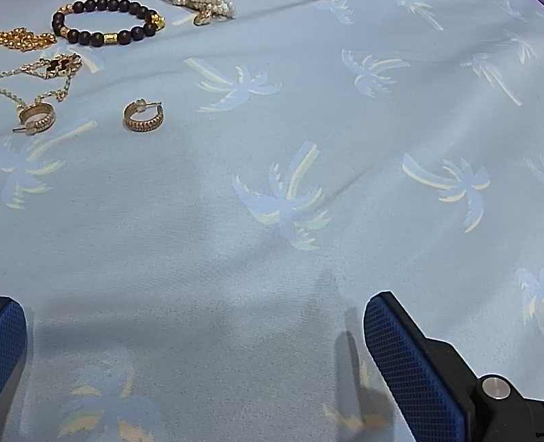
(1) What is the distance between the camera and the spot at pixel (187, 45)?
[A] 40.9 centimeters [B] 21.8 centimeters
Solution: B
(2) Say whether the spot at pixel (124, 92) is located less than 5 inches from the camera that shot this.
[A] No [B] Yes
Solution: A
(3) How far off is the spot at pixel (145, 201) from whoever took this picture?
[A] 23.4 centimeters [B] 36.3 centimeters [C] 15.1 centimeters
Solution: C
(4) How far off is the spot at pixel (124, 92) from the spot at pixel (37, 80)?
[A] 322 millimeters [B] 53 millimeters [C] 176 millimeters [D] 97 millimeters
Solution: B
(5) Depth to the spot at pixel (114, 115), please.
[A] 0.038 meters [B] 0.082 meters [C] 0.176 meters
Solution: C
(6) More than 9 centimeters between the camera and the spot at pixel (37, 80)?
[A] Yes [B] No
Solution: A
